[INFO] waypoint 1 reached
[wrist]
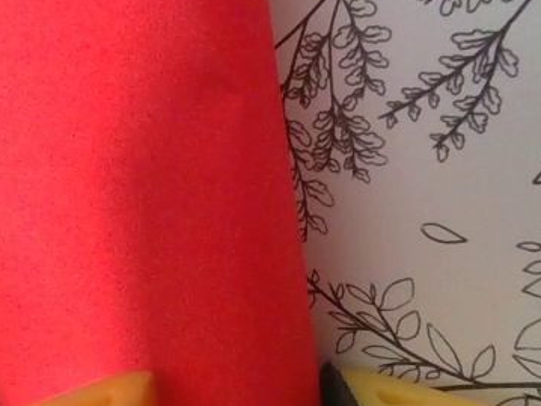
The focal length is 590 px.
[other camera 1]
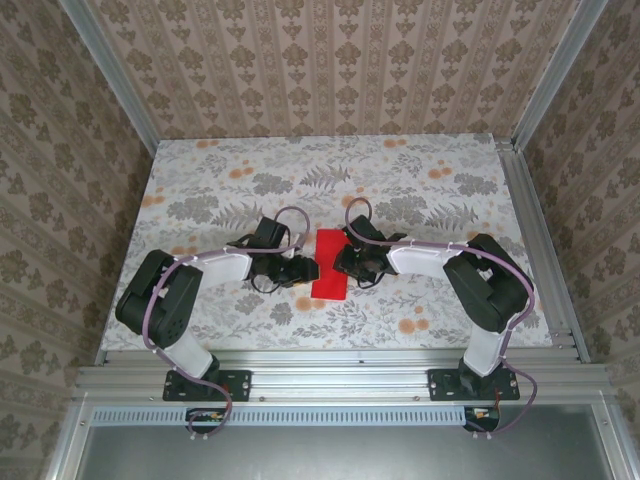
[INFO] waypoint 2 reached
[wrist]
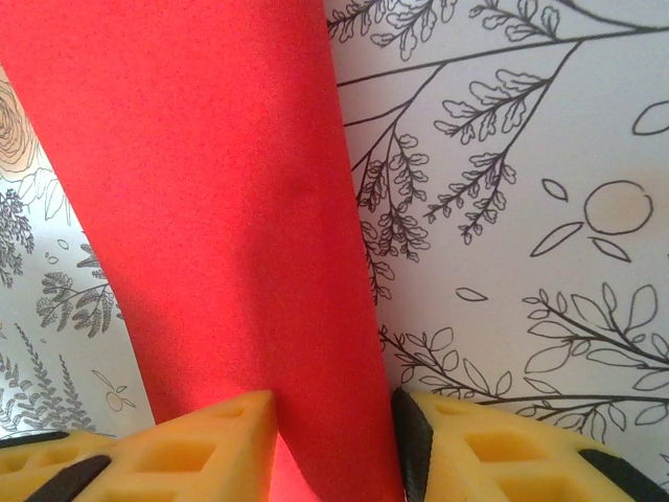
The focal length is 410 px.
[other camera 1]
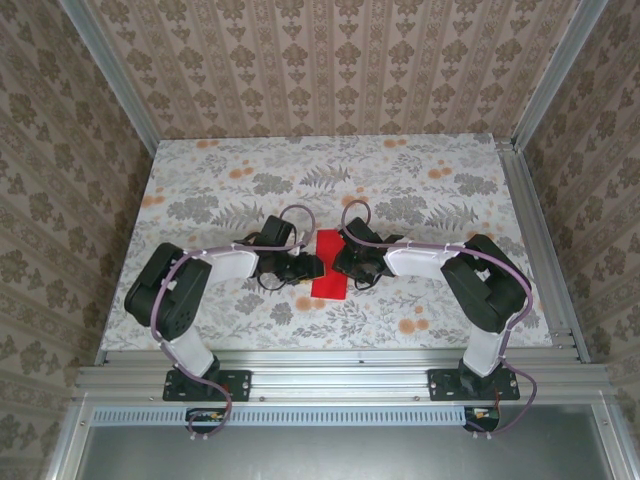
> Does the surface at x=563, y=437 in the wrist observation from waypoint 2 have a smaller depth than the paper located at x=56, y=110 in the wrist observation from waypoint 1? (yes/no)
yes
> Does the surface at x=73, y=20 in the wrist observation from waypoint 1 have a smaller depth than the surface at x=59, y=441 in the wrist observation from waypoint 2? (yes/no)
yes
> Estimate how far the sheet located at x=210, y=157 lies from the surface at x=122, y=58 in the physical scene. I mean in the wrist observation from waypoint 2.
0.033 metres
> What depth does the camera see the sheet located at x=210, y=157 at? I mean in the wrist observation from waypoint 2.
0.090 metres
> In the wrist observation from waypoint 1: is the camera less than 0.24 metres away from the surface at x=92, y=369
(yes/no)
yes
